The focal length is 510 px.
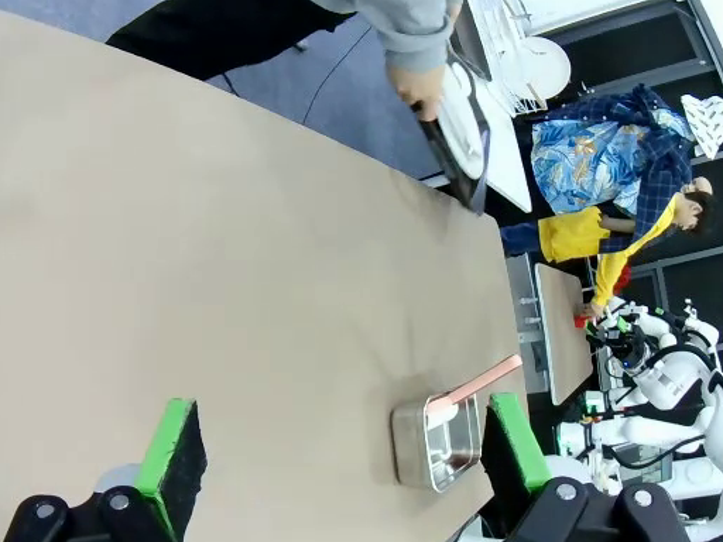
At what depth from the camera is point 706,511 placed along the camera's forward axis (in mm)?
3418

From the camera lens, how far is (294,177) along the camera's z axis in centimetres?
57.6

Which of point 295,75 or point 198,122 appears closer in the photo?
point 198,122

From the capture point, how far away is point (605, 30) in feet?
12.68

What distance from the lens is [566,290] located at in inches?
100.84

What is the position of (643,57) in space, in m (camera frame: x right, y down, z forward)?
(2.441, -1.820, 3.684)

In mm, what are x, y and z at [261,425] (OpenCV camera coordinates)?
(-92, 144, 458)

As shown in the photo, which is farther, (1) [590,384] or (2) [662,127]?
(1) [590,384]

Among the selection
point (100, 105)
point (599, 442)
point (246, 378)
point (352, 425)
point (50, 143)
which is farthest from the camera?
point (599, 442)

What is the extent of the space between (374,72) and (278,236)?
8.526ft

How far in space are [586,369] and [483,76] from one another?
1902 mm

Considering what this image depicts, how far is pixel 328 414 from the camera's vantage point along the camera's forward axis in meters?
0.54

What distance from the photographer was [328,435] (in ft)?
1.76

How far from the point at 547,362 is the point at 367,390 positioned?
158.8 cm

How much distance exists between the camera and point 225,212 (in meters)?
0.47

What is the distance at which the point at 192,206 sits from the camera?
0.44 m

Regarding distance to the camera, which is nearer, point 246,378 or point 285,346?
point 246,378

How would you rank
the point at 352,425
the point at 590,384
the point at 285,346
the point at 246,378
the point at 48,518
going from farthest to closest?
the point at 590,384, the point at 352,425, the point at 285,346, the point at 246,378, the point at 48,518

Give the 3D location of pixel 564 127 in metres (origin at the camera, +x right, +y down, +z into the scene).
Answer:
(0.825, -0.576, 1.916)

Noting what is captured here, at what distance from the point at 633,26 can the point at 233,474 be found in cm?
477.4

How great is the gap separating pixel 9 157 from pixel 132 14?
1443mm

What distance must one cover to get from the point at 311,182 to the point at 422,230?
0.29 m

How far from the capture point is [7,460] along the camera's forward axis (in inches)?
10.10
